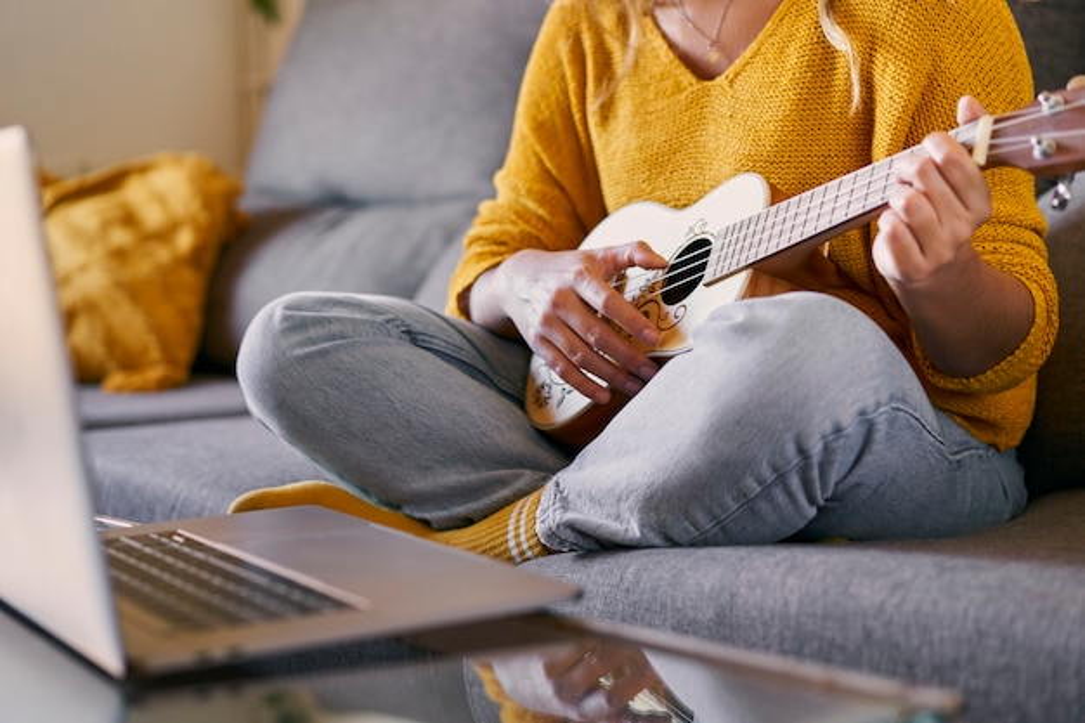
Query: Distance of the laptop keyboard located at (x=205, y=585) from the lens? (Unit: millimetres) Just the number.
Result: 1260
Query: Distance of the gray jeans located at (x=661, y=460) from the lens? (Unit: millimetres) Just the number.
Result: 1422
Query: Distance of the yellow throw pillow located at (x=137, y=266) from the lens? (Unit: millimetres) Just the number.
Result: 2641
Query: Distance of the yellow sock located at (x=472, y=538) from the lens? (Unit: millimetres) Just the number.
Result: 1599
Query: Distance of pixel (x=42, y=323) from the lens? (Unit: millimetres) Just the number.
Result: 1151
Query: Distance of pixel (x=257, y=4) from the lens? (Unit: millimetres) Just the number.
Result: 3450
